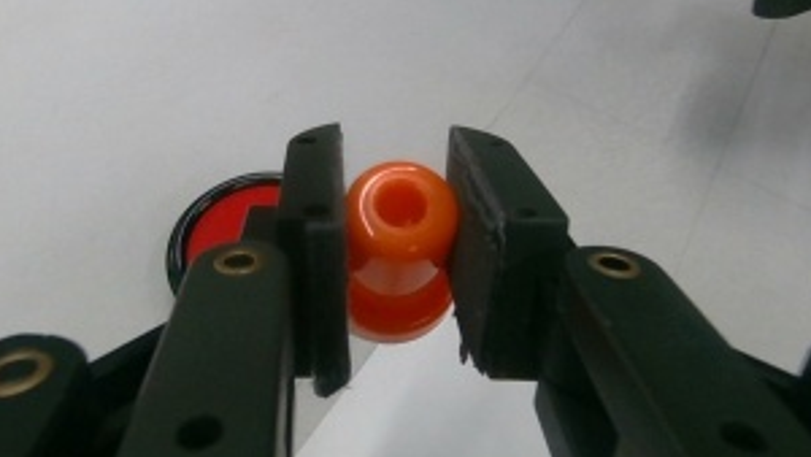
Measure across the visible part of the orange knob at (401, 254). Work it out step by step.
Actual size ≈ 3.2 cm
Endpoints: (401, 163), (401, 342)
Apparent size = 342 - 163 = 179 px
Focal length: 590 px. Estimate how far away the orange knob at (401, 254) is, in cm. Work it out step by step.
Distance from the camera = focal length * actual size / apparent size = 590 * 3.2 / 179 = 10.5 cm
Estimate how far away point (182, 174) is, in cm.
23.3
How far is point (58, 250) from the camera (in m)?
0.210
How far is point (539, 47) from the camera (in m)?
0.292
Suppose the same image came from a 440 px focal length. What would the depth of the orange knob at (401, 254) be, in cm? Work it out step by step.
Distance from the camera = focal length * actual size / apparent size = 440 * 3.2 / 179 = 7.9 cm
